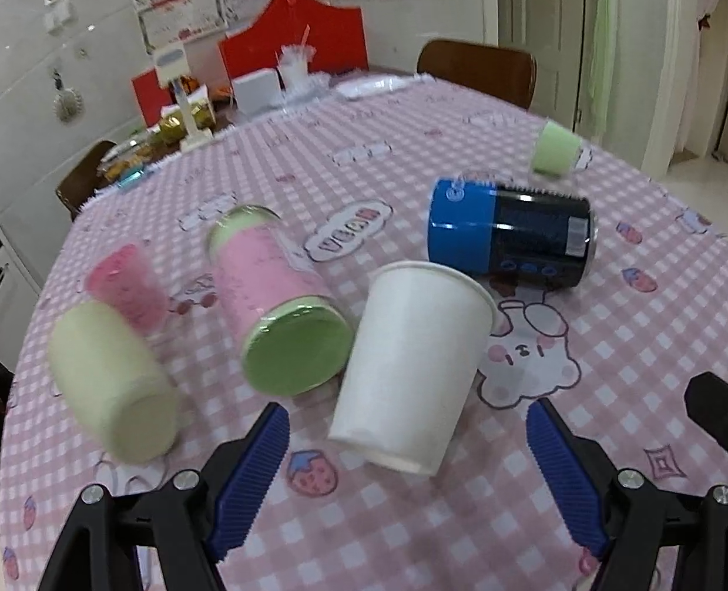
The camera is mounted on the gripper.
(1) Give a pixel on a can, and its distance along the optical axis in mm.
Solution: (512, 231), 208 mm
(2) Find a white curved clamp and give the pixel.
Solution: Not in this picture.
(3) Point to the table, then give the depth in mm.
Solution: (668, 293), 211 mm
